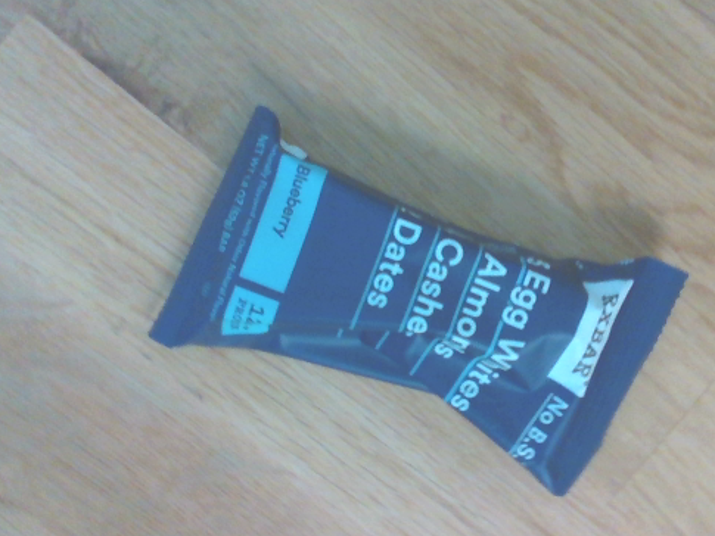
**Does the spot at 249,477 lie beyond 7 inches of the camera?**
Yes.

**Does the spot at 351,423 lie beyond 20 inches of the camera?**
No.

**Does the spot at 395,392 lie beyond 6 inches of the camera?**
Yes.

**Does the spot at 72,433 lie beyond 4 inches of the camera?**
Yes.

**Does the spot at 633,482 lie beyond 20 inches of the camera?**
No.

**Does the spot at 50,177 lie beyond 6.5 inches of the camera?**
Yes.

